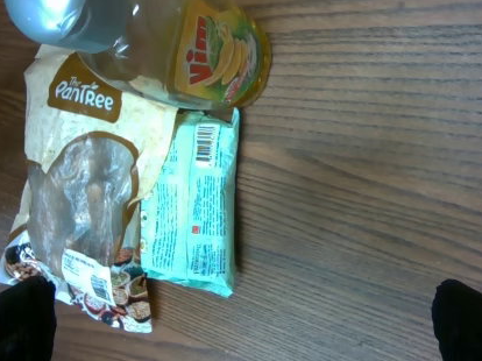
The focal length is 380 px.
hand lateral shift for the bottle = 3.6 centimeters left
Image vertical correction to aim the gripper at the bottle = Up
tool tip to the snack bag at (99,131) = 21.7 centimeters
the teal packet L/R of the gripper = Left
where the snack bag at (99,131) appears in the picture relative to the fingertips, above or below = Above
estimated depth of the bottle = 14.6 centimeters
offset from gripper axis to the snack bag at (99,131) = 11.2 centimeters left / 2.4 centimeters down
